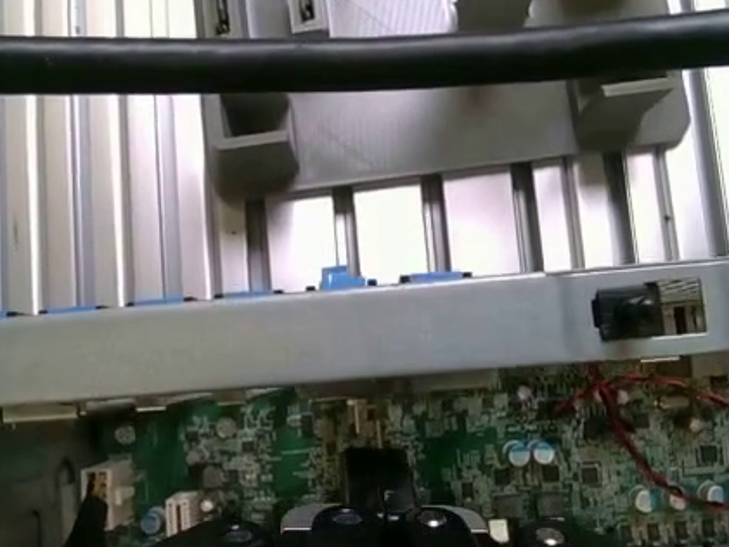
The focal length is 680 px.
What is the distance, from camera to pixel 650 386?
27.3 cm

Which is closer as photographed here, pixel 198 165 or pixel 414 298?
pixel 414 298

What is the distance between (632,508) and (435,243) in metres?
0.13

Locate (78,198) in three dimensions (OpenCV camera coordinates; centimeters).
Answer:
(-13.3, -3.5, 31.1)

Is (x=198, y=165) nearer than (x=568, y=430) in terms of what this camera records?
No

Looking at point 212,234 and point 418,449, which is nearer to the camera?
point 418,449

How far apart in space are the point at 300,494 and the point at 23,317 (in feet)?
0.56

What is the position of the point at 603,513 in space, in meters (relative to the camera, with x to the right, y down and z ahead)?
(0.092, 0.093, 0.267)

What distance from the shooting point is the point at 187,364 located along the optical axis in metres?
0.12

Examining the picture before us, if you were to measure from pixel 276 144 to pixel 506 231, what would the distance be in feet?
0.35

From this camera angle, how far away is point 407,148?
0.998 feet

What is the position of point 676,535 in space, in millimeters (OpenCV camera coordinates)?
(119, 101, 264)

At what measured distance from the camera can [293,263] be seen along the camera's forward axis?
303 millimetres

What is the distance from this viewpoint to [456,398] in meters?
0.28

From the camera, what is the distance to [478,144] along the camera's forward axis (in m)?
0.30

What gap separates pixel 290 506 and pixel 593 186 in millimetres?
188

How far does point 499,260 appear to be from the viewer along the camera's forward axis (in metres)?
0.30

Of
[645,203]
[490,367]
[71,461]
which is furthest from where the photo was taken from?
[645,203]

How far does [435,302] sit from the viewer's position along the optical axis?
0.411 ft

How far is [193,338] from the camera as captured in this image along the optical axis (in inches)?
4.91

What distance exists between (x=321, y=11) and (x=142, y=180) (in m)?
0.11

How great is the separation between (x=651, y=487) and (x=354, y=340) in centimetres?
19.5

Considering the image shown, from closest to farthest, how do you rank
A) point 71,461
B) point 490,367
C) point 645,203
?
point 490,367 → point 71,461 → point 645,203
